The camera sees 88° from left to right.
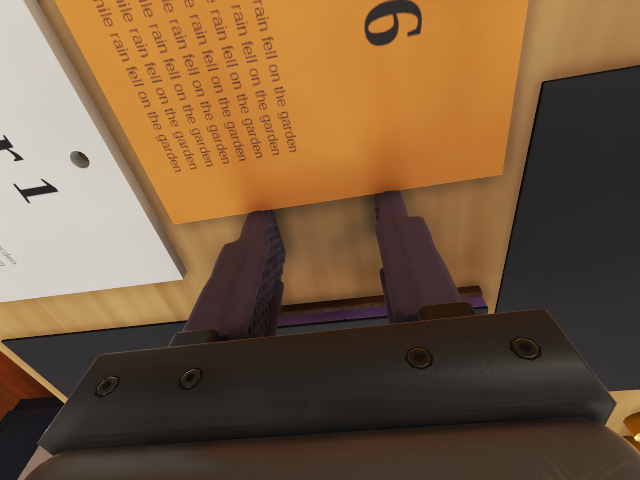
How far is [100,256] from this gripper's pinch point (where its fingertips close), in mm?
112

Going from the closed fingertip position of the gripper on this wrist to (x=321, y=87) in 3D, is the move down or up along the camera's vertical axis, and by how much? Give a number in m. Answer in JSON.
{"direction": "up", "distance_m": 0.044}

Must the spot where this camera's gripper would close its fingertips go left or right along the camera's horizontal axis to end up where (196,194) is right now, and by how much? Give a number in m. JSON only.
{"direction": "left", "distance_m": 0.055}

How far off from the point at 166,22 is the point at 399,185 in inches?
3.83

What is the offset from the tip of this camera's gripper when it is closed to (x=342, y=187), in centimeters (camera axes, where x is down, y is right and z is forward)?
(-1.3, 0.6, -1.8)

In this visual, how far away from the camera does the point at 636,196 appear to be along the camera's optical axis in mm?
141

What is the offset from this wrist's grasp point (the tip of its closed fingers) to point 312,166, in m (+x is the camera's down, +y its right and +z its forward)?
(-0.021, -0.006, -0.023)

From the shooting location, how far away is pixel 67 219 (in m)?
0.149

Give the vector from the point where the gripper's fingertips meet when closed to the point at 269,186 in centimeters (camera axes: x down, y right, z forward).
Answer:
(-1.4, -2.4, -1.7)

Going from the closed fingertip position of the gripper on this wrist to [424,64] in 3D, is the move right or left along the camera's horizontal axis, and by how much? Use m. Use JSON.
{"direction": "right", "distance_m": 0.031}

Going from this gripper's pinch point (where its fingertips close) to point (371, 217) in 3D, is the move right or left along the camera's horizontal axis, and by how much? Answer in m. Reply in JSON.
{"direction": "right", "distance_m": 0.020}

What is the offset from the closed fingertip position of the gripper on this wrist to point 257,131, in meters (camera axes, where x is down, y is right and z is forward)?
(-0.032, -0.026, -0.031)

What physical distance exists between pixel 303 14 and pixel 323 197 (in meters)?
0.064

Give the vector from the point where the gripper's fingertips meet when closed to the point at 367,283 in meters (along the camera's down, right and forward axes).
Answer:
(0.031, 0.022, 0.024)

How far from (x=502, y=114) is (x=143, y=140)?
132mm

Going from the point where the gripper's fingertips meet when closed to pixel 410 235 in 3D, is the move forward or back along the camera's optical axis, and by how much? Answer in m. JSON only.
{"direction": "back", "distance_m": 0.047}

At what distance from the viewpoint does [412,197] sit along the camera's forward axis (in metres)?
0.146

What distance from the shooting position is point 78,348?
213mm

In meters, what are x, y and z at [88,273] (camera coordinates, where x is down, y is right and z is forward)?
(0.017, -0.117, 0.168)

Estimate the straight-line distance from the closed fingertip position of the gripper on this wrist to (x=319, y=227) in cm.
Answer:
0.5
